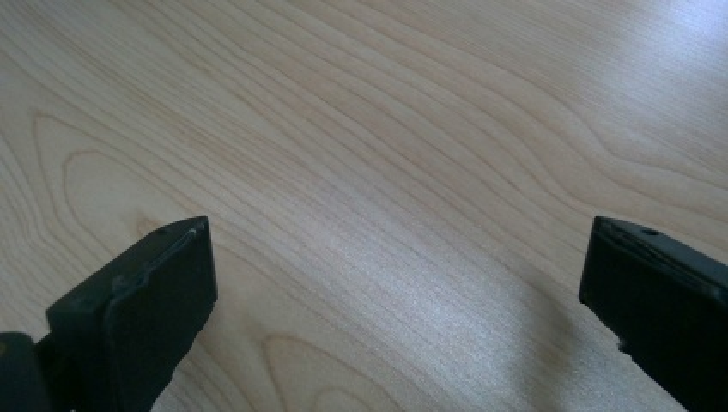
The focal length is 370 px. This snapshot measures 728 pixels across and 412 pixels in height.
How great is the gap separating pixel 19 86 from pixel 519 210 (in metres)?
0.197

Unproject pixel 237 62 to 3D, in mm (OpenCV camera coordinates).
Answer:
(-52, -59, 154)

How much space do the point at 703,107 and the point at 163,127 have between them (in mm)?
201

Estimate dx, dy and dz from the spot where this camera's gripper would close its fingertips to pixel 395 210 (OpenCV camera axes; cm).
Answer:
(0.2, -0.5, 0.8)

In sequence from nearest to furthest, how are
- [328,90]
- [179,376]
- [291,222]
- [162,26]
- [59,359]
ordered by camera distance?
[59,359]
[179,376]
[291,222]
[328,90]
[162,26]

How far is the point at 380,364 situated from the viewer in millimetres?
98

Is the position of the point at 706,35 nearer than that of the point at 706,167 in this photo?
No

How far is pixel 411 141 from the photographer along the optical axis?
0.436 feet

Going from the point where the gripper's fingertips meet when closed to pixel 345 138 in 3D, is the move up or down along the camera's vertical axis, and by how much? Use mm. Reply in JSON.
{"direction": "up", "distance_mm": 31}

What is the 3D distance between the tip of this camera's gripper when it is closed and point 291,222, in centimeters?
3.2

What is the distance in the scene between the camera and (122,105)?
144mm

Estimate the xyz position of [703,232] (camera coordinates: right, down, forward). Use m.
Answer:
(0.105, 0.008, 0.115)

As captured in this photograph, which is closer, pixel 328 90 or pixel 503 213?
pixel 503 213

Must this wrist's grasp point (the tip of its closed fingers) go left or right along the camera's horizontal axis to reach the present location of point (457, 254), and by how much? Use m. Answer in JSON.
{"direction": "right", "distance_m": 0.020}

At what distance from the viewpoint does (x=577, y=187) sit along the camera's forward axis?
12.3 centimetres

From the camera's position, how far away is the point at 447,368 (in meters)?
0.097

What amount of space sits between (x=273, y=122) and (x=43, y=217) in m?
0.081

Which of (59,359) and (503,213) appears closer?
(59,359)

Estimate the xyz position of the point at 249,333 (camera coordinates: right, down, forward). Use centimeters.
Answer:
(-3.1, 3.5, 10.2)

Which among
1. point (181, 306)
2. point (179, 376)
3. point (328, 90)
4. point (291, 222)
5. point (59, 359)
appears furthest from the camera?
point (328, 90)

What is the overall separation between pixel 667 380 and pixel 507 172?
76 millimetres

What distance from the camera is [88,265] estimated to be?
112 mm

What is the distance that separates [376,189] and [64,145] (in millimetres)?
115

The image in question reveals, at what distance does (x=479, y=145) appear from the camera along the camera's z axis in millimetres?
132

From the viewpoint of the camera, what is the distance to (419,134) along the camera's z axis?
0.135 metres

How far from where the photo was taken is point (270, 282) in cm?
10.9

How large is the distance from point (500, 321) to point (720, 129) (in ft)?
0.369
